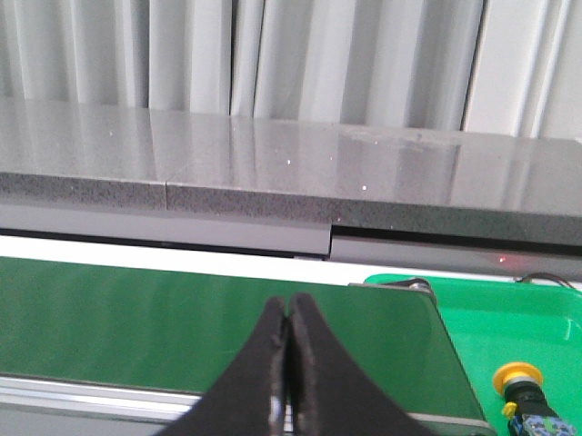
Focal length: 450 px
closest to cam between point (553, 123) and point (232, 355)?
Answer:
Point (232, 355).
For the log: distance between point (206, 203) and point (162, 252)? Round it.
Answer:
0.09m.
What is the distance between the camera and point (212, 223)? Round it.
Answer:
0.61m.
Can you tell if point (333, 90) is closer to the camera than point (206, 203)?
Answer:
No.
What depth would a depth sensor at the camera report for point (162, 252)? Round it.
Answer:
0.60m.
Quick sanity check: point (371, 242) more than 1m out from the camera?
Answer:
No.
